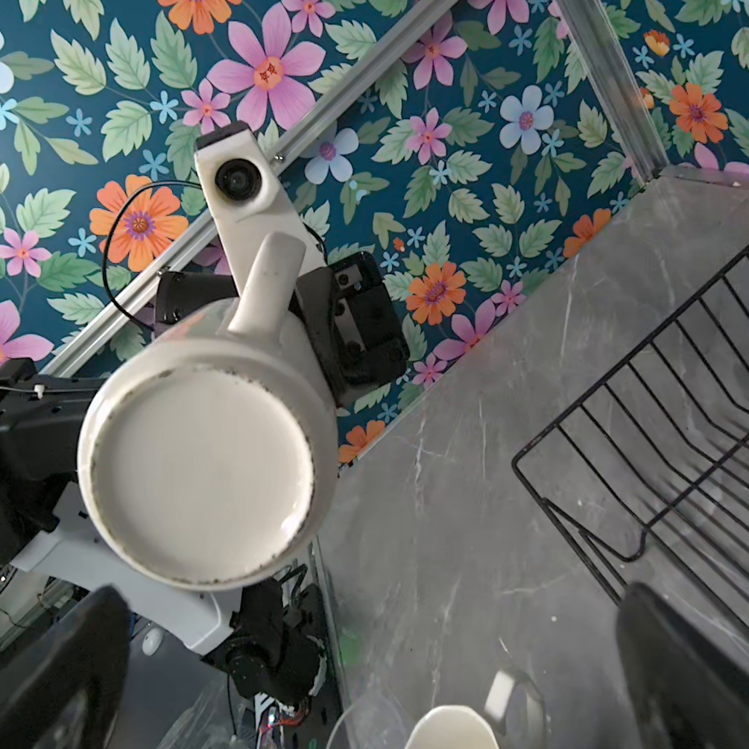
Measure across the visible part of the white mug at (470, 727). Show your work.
True size ≈ 9.0 cm
Edges: (414, 727), (545, 727)
Apparent size = 545 - 414 = 131 px
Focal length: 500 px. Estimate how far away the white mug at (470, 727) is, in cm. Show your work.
Depth = focal length * true size / apparent size = 500 * 9.0 / 131 = 34.4 cm
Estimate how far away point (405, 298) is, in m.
0.791
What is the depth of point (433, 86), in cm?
69.1
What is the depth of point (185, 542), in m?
0.160
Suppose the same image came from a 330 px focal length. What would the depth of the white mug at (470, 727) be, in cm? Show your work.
Depth = focal length * true size / apparent size = 330 * 9.0 / 131 = 22.7 cm
